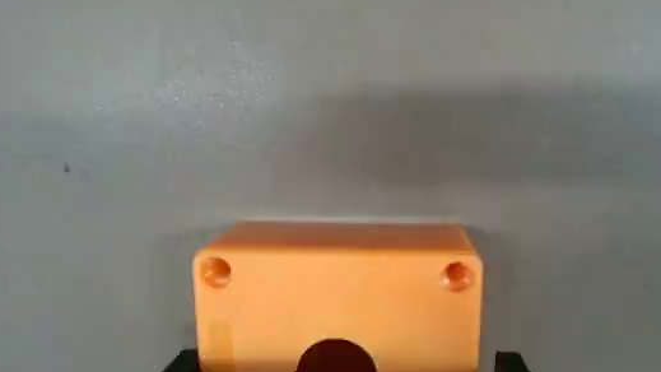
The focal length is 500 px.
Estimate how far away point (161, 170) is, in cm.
15.8
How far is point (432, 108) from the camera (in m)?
0.154
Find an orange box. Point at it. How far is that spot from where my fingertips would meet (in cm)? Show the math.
Where the fingertips would meet: at (354, 359), depth ≈ 15.6 cm
Orange box: at (340, 329), depth ≈ 13.3 cm
Forward = object depth - fingertip depth = 13.3 - 15.6 = -2.3 cm
Right of the fingertips ≈ -0.2 cm
Down from the fingertips ≈ -1.6 cm
Total distance = sqrt(forward^2 + right^2 + down^2) = sqrt((-2.3)^2 + (-0.2)^2 + (-1.6)^2) = 2.8 cm
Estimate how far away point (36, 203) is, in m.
0.160
